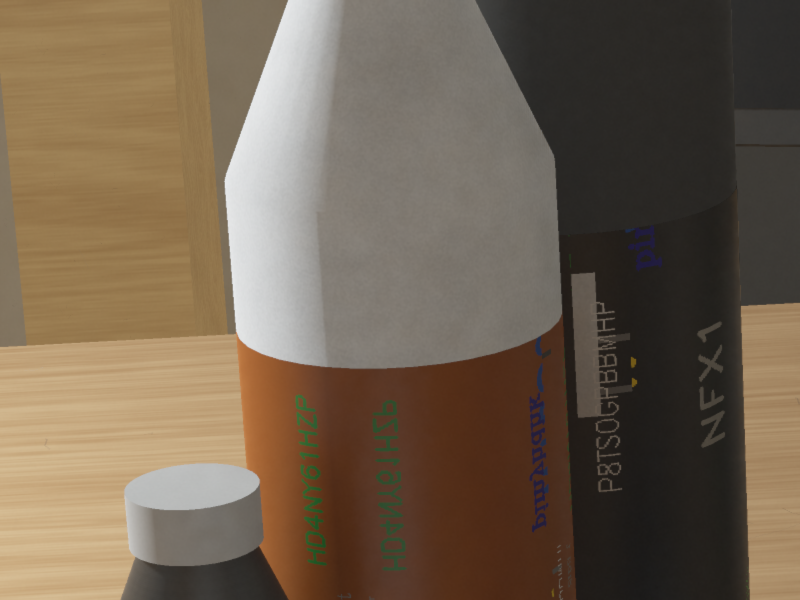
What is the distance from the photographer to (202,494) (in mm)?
705

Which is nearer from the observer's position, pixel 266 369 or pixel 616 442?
pixel 266 369

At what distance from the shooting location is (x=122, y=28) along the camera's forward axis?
2.750 metres

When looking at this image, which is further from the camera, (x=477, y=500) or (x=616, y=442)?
(x=616, y=442)

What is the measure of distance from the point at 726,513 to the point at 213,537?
0.183 metres

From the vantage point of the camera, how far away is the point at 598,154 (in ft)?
2.580

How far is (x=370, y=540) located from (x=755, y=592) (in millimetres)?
273

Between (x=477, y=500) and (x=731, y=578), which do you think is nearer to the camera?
(x=477, y=500)

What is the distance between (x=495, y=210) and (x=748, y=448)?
0.404m

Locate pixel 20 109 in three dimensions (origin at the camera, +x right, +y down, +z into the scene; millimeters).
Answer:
(-327, -164, 2771)

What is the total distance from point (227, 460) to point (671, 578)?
0.322 meters

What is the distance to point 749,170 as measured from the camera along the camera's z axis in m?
2.017

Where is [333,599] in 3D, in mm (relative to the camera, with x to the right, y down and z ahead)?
(-15, 68, 734)

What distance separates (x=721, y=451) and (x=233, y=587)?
0.173m

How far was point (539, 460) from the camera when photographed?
736mm

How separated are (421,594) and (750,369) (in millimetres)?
469

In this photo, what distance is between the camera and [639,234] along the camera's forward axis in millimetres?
795

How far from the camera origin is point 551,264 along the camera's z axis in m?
0.733

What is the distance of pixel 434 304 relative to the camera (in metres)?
0.710

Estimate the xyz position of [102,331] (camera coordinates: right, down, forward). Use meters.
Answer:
(-0.261, 0.028, 2.827)

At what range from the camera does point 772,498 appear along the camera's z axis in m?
1.049
